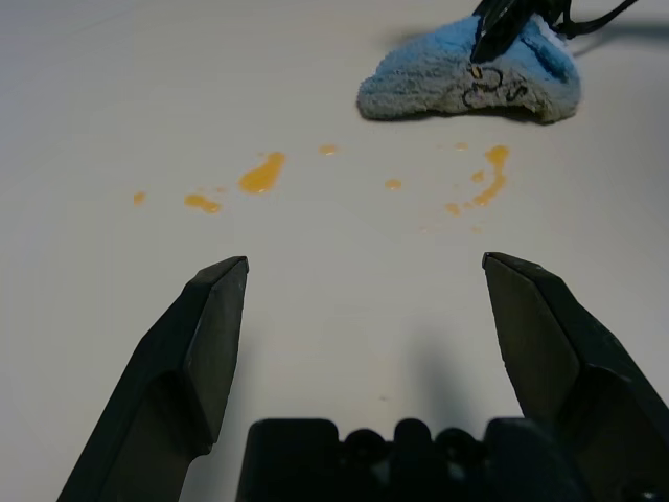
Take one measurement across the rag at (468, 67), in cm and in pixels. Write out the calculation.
Actual span ≈ 13.2 cm
Edge pixels: (378, 66), (577, 69)
Apparent span = √((577 − 378)² + (69 − 66)²) = 199 px
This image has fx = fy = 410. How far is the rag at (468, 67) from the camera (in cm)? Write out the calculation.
Depth = focal length × actual span / apparent span = 410 × 13.2 / 199 = 27.2 cm
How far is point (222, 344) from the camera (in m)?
0.097
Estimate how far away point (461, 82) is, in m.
0.281
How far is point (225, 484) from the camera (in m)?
0.133
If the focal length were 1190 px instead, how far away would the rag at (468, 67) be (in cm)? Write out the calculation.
Depth = focal length × actual span / apparent span = 1190 × 13.2 / 199 = 78.9 cm
